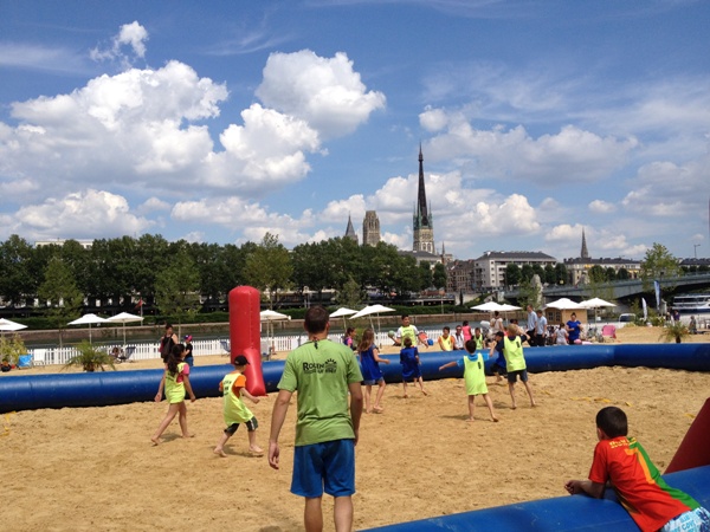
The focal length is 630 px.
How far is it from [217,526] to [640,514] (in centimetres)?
370

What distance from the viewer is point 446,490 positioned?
6.91 meters

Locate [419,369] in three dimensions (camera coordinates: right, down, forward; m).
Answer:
(1.50, 2.41, 14.70)

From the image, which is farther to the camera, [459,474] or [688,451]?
[459,474]

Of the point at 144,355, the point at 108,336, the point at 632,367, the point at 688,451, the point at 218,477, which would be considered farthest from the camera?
the point at 108,336

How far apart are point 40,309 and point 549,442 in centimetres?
7773

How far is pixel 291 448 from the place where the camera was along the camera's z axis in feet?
31.1

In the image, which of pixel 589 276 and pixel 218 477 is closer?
pixel 218 477

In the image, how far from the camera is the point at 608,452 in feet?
14.0

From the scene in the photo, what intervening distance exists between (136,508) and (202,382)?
7118mm

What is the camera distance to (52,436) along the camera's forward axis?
10648mm

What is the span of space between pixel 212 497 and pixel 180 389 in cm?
320

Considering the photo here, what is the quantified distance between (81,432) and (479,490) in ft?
24.2

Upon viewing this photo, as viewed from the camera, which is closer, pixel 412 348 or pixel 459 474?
pixel 459 474

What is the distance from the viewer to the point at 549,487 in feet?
22.7

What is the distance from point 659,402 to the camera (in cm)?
1248

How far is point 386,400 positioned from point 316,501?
9.36 meters

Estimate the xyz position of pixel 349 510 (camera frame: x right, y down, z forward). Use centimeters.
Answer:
(-4, 170, 440)

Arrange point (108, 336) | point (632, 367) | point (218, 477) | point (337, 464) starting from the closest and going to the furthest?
point (337, 464), point (218, 477), point (632, 367), point (108, 336)

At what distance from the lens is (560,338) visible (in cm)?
2150

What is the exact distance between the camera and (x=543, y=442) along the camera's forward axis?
923 centimetres

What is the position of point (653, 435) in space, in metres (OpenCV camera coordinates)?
(4.53, 2.57, 9.58)

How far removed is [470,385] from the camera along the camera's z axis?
1112 centimetres
